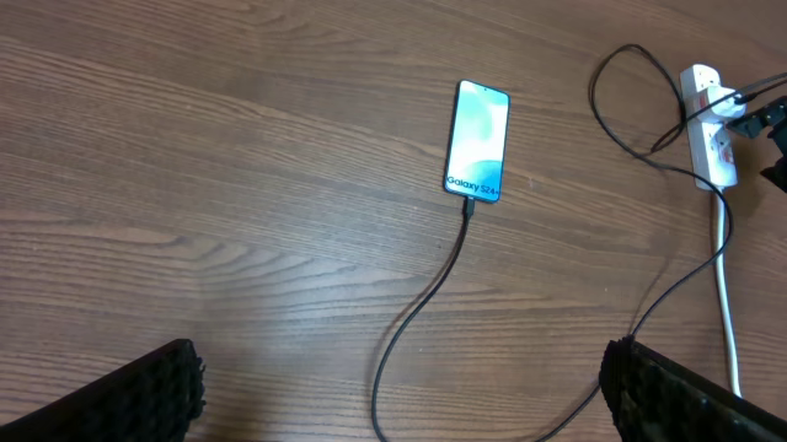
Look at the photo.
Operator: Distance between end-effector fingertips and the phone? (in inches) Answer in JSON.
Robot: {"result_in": 17.0}
